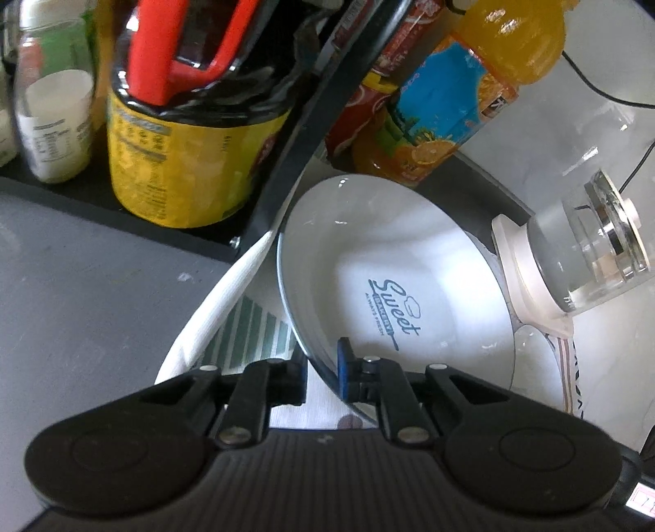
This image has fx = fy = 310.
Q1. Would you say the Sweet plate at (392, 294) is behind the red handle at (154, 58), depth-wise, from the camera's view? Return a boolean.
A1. true

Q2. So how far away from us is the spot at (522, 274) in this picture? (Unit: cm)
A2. 32.3 centimetres

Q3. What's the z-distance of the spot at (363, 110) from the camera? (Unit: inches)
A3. 9.0 inches

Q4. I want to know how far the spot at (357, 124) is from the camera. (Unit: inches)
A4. 9.6 inches

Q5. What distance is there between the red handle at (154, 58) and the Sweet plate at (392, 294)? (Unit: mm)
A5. 195 millimetres

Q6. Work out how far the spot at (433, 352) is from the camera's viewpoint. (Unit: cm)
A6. 20.1 centimetres

